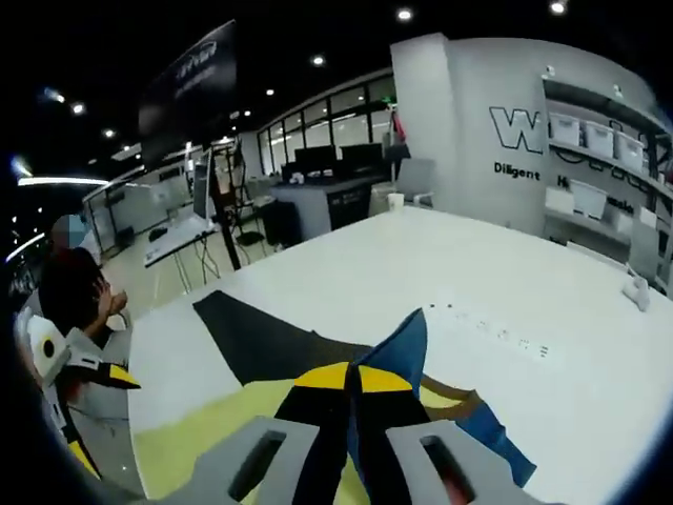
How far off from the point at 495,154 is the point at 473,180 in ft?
1.368

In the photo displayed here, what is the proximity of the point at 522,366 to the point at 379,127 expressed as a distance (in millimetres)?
3843

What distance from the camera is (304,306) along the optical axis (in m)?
0.423

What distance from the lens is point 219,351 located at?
1.052 ft

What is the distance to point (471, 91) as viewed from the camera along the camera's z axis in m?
1.579

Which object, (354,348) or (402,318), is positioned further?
(402,318)

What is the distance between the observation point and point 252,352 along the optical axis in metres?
0.319

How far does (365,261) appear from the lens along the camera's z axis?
22.32 inches

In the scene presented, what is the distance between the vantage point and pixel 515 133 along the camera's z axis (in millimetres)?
1488

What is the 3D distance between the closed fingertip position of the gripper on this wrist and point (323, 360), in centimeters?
19.9

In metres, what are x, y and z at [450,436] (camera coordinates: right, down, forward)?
(0.030, 0.052, 0.047)

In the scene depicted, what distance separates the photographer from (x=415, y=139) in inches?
84.46

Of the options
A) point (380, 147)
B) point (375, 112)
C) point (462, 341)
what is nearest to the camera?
point (462, 341)

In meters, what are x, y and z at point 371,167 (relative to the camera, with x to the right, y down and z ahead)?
(0.304, -1.274, 2.754)

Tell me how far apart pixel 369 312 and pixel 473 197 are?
2.372m

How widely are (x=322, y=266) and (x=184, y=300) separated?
1.286ft

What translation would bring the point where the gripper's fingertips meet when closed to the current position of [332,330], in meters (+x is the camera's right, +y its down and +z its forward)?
(-0.038, 0.056, 0.232)

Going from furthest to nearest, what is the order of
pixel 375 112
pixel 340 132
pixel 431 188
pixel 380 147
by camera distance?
pixel 340 132
pixel 375 112
pixel 380 147
pixel 431 188

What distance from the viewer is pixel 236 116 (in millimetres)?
420

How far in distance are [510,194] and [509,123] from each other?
775 mm

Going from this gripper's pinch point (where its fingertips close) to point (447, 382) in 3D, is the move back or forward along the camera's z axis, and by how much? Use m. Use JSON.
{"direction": "forward", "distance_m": 0.116}

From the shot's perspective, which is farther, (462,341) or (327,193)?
(327,193)

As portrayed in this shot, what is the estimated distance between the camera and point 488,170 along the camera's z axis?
1902mm

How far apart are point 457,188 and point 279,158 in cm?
516.8

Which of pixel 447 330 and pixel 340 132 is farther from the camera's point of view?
pixel 340 132

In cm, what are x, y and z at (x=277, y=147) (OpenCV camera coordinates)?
(-204.9, -332.0, 552.1)

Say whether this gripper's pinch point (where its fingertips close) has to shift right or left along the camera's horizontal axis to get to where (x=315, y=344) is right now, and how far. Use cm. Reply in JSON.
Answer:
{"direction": "left", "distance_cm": 6.3}
